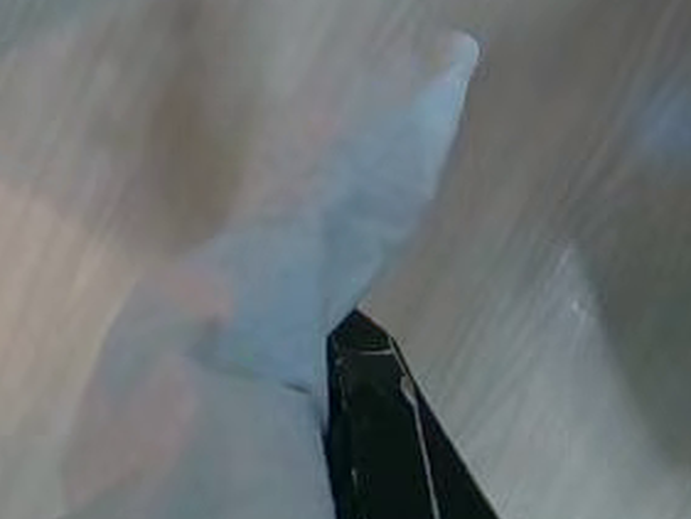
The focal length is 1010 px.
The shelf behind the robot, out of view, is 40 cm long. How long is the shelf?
40 cm

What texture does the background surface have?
It has fine, brushed-looking diagonal streaks.

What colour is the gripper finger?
Black

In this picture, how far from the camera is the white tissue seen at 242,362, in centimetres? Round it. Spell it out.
eight centimetres

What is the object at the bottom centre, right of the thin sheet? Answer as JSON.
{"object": "gripper finger"}

